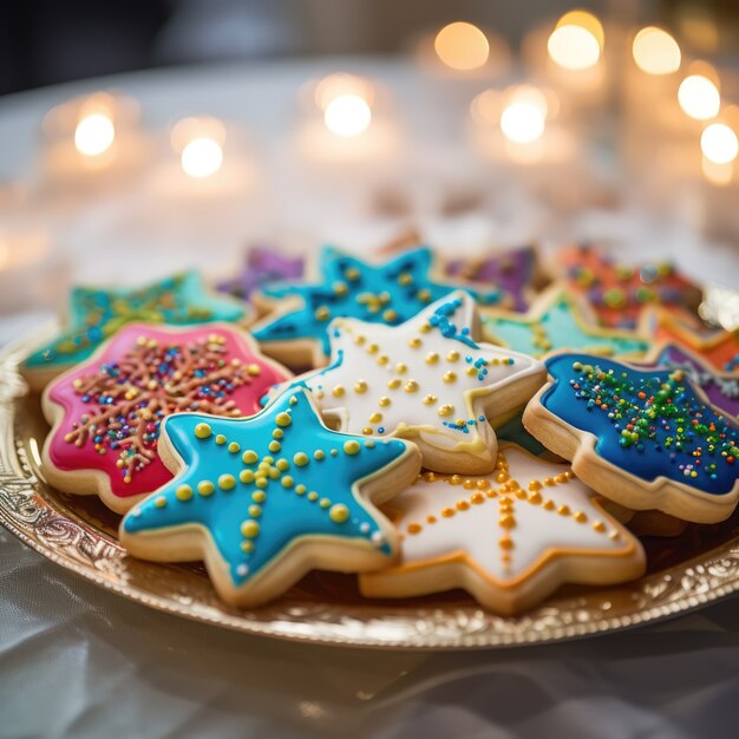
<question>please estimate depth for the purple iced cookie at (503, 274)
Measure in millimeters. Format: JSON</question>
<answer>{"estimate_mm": 536}</answer>
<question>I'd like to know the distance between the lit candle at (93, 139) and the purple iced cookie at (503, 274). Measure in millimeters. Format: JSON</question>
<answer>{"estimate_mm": 294}</answer>
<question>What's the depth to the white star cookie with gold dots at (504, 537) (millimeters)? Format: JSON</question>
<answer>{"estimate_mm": 402}</answer>
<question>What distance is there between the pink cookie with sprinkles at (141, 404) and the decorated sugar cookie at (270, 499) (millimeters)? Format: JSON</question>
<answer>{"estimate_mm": 69}</answer>
